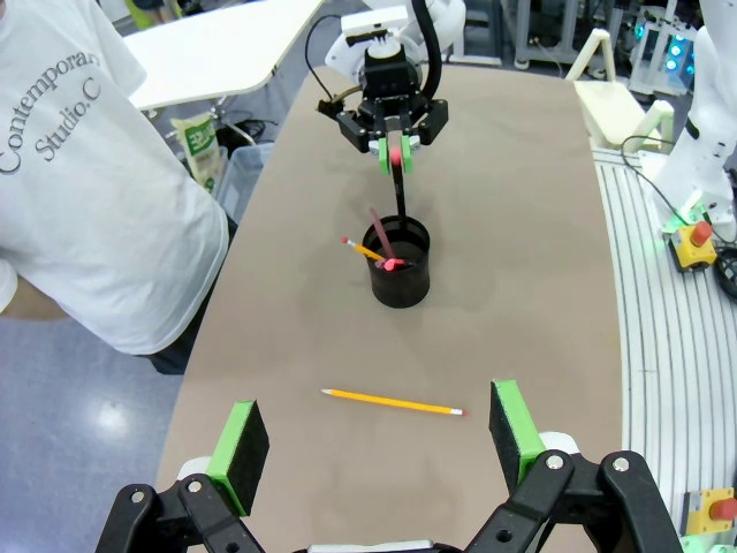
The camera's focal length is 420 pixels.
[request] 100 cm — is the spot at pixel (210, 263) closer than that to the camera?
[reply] Yes.
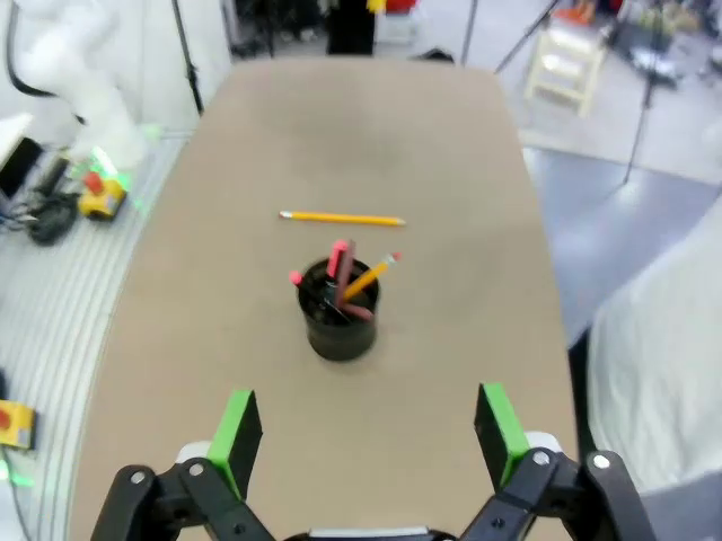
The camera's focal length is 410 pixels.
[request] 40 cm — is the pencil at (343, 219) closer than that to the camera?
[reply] No.
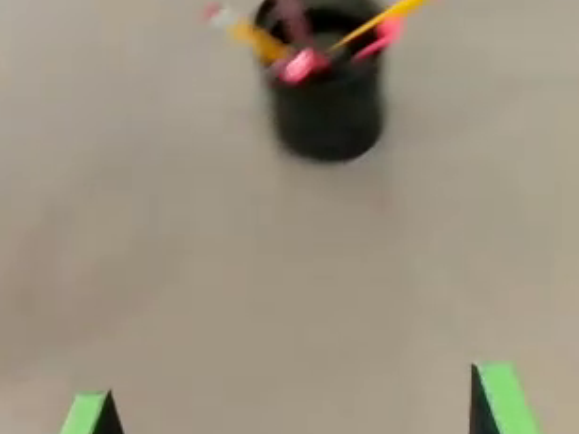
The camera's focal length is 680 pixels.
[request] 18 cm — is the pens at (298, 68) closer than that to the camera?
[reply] No.
